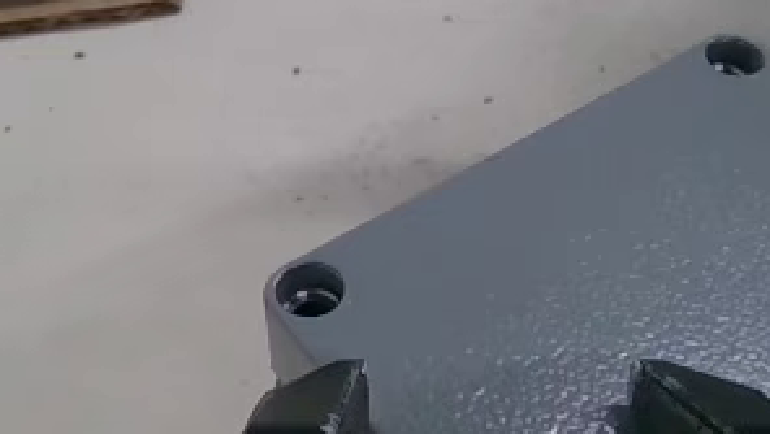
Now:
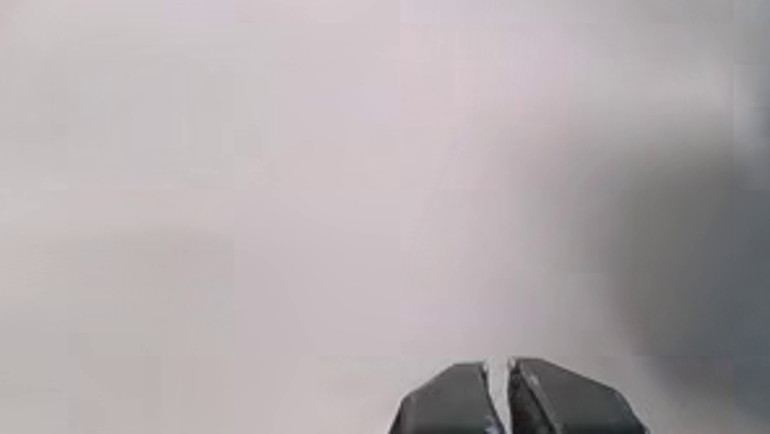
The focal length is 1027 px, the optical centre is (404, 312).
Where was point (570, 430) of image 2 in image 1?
on the gripper
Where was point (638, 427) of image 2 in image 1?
on the gripper
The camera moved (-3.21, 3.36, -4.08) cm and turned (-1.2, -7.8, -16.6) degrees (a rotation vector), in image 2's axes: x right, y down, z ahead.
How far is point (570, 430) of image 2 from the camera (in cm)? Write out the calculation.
Same point in image 1: it moves with the camera, so can't triangulate
Depth by eye ≈ 7.6 cm
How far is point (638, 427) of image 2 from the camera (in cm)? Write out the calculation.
Same point in image 1: it moves with the camera, so can't triangulate
Depth by eye ≈ 7.7 cm
